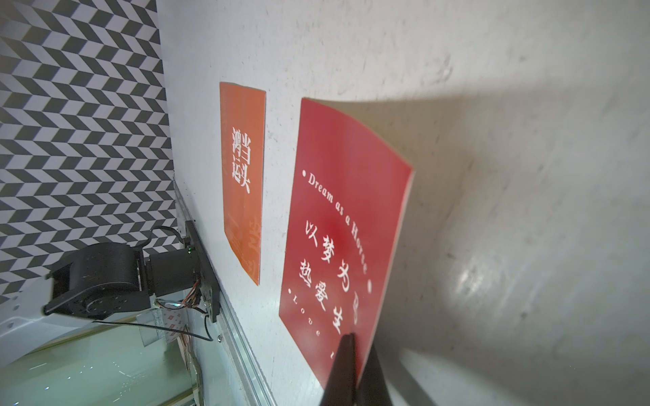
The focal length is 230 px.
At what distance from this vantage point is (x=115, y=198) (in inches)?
20.12

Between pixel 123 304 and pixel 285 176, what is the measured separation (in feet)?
1.073

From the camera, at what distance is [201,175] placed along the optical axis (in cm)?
28.3

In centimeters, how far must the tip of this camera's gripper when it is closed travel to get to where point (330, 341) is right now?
1.3

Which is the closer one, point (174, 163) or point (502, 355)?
point (502, 355)

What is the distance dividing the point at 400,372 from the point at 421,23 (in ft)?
0.358

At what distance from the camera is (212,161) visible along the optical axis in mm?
241

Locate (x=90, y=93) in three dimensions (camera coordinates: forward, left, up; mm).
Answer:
(422, 457, 201)

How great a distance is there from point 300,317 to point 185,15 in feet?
1.051

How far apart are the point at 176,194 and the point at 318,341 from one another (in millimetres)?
592

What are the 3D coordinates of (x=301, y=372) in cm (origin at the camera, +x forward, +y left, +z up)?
(14.8, 2.2, -9.9)

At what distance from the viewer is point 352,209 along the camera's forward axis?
82mm

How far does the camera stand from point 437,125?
0.064m

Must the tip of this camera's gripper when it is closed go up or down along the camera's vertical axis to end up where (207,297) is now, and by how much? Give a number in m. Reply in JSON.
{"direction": "down", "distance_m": 0.066}

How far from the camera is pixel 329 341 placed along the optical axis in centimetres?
10.5

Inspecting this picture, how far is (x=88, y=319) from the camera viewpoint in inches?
11.41

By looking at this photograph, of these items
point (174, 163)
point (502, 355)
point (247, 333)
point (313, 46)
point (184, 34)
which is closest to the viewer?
point (502, 355)

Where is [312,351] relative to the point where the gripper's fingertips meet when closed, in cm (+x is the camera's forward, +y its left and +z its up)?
(2.6, 1.7, -1.9)

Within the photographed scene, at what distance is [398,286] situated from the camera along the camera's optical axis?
0.269ft

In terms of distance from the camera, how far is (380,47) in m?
0.074

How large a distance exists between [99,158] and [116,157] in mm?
26

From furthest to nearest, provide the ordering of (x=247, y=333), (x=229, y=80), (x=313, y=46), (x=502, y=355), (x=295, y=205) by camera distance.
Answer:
(x=247, y=333), (x=229, y=80), (x=295, y=205), (x=313, y=46), (x=502, y=355)

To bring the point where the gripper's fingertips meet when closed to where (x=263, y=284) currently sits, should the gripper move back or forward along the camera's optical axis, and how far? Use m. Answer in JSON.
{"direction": "forward", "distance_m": 0.081}

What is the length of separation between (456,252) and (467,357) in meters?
0.030

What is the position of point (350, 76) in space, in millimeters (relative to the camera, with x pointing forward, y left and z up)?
(85, -6, 46)

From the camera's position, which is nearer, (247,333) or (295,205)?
(295,205)

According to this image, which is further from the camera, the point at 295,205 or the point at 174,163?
the point at 174,163
